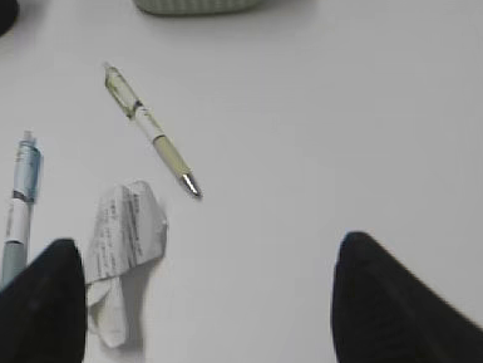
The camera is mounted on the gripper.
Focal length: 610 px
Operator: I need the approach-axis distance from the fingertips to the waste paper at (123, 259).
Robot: about 19.7 centimetres
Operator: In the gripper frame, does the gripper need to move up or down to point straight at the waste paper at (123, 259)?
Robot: down
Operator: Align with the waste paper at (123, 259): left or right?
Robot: left
